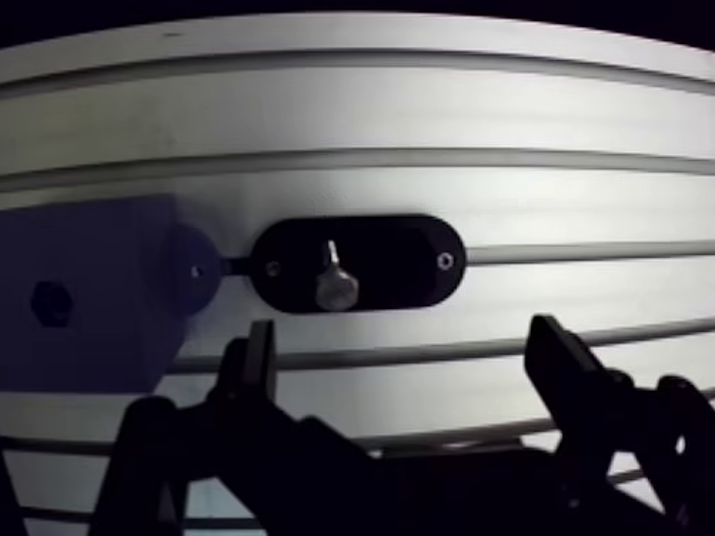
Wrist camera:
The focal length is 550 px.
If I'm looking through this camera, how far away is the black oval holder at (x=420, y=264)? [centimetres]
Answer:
25.9 centimetres
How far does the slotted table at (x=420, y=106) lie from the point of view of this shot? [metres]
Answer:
0.260 metres
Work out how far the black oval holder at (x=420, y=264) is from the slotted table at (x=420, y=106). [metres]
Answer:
0.078 metres
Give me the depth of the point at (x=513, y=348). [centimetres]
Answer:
29.2 centimetres
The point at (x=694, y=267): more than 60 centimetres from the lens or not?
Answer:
no
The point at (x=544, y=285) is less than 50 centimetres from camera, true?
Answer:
yes
